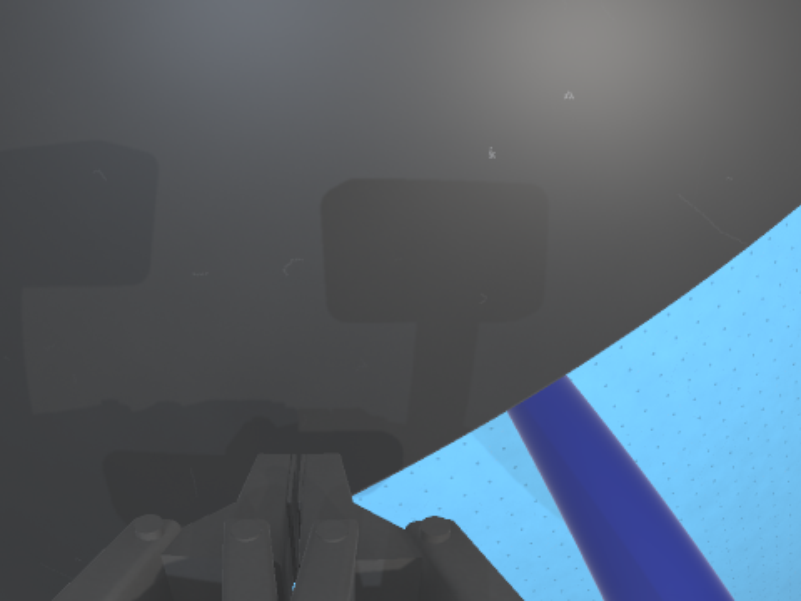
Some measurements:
Operator: Still short of pixel (202, 151) after the jaws advance 2 inches straight ahead?
Robot: No.
Operator: In the end effector frame, what up/down move lines me up with pixel (192, 179)? Round it. Tell me briefly.
Robot: Move 2 inches up.
Operator: Is the target, pixel (202, 151), left or right of where the fingers are? Tell me briefly.
Robot: Left for pixel (202, 151).
Operator: Pixel (192, 179) sits on which side of the fingers, left or right? Tell me briefly.
Robot: Pretty sure it's left.
